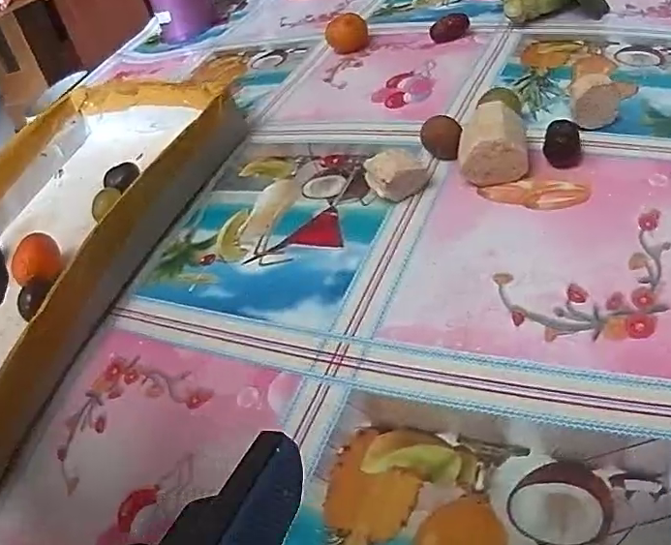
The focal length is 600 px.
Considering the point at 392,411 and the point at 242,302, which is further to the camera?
the point at 242,302

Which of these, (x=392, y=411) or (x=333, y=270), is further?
(x=333, y=270)

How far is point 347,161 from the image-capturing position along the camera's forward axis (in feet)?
1.08

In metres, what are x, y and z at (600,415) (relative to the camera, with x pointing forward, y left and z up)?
(0.182, -0.088, -0.049)

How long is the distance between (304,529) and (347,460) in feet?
0.10

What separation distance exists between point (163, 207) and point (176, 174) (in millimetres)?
21

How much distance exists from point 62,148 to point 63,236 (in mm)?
111

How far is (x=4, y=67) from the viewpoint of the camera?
83.73 inches

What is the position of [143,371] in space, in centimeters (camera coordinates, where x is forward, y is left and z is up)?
(26.6, 9.1, -4.4)

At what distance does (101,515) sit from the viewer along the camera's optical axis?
0.22 meters

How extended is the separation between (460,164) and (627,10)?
24.1 centimetres

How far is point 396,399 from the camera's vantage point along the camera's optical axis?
0.703 feet

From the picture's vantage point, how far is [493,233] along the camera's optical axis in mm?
256

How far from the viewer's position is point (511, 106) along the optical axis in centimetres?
29.1

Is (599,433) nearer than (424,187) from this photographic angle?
Yes

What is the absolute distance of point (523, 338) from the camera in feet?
0.70

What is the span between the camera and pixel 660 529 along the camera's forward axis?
0.15 meters

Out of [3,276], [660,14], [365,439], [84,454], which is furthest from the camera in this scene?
[660,14]

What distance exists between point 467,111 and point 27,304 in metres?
0.27

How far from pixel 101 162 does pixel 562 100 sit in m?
0.33

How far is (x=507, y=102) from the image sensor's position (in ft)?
0.96

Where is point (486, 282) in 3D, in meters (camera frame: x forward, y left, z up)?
(0.239, -0.062, -0.004)

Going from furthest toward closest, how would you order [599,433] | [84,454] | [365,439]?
[84,454], [365,439], [599,433]
